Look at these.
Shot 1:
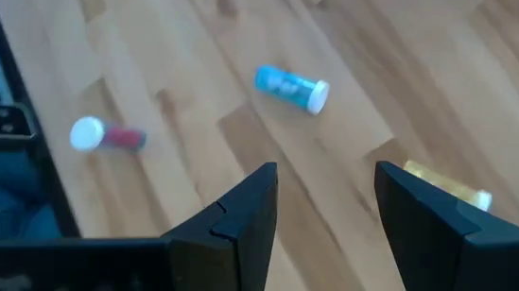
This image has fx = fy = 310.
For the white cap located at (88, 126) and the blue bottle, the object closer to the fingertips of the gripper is the blue bottle.
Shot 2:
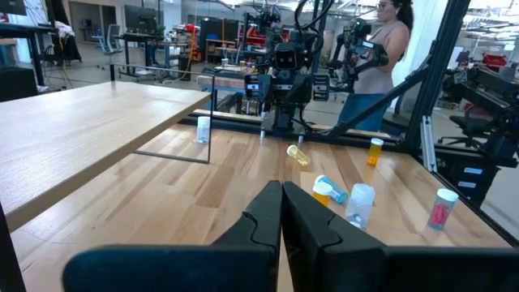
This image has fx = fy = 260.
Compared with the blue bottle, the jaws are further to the left in the image.
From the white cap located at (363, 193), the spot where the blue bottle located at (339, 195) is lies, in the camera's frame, 10 mm to the left, 16 mm down and 80 mm forward.
